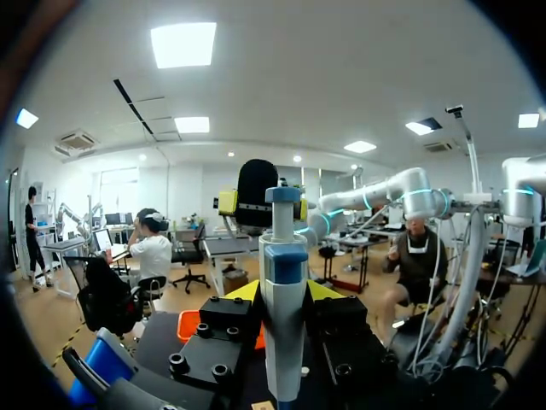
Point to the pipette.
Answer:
(281, 315)

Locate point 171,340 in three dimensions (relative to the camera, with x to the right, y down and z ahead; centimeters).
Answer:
(-36.4, 41.7, 40.3)

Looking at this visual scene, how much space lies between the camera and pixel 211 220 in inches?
190.84

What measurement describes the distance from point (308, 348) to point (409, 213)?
1.817 ft

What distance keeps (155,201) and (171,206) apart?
548mm

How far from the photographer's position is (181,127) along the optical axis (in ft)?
8.22

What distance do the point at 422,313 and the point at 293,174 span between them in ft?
18.08

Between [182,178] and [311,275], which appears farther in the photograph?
[182,178]

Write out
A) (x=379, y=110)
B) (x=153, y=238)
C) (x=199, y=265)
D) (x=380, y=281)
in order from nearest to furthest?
(x=153, y=238) → (x=379, y=110) → (x=380, y=281) → (x=199, y=265)

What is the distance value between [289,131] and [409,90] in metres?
2.38

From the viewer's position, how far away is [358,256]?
381.3 centimetres

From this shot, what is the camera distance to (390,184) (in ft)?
1.86

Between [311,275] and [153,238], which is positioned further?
[311,275]

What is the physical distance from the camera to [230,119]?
2.65 meters

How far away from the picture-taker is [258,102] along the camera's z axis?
7.191 feet

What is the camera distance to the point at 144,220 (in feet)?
4.37

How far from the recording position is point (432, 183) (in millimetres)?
4025

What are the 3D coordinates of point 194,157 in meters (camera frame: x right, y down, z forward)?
(-2.274, -1.458, 4.164)
